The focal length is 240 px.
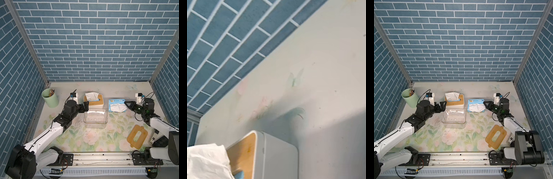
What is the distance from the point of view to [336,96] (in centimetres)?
32.9

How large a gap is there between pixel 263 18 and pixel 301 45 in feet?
0.452

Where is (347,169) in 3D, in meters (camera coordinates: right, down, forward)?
(0.080, 0.085, 0.262)

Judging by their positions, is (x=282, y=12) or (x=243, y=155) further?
(x=282, y=12)

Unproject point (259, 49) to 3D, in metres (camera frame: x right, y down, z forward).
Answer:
(-0.043, -0.086, 0.641)

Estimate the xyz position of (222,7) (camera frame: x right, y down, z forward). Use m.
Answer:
(-0.115, -0.154, 0.554)

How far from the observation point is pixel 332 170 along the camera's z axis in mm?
278

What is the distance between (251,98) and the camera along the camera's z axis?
0.567 m

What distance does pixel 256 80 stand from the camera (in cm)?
58.7

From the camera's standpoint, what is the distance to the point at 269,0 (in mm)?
529

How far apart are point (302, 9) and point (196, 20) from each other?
0.781ft

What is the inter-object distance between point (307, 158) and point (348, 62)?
13.2 centimetres

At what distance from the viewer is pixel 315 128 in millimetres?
335

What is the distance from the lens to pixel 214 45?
0.642 m

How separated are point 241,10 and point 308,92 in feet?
0.854

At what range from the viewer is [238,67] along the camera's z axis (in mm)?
700

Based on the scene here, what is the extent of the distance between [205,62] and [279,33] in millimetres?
230

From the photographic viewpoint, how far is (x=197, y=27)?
1.965 feet

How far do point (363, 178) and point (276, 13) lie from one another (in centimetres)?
39.4

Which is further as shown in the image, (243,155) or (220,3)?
(220,3)
